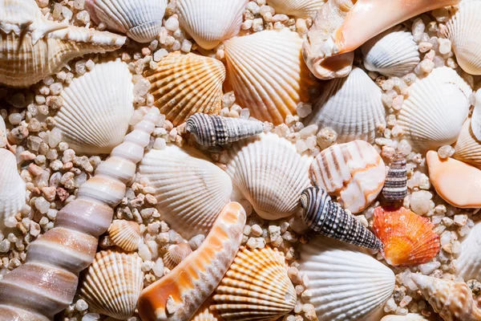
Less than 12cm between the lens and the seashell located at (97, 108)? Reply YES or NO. NO
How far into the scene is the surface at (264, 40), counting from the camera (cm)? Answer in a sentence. The surface at (264, 40) is at a depth of 27.2cm.
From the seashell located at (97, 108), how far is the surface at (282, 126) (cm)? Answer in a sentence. The surface at (282, 126) lies at a distance from the seashell located at (97, 108) of about 5.9cm.
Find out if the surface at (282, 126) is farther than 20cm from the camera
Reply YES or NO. YES
